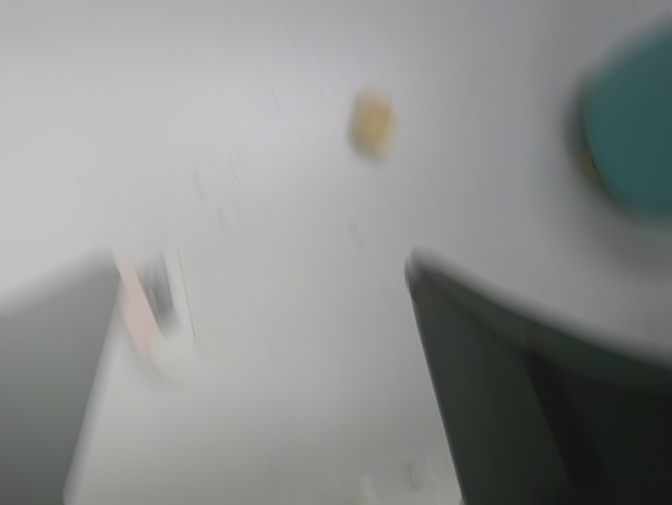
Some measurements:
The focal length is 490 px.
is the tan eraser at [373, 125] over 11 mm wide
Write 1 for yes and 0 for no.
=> 1
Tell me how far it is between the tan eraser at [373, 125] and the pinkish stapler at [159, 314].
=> 183 mm
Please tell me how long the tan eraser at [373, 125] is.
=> 37 mm
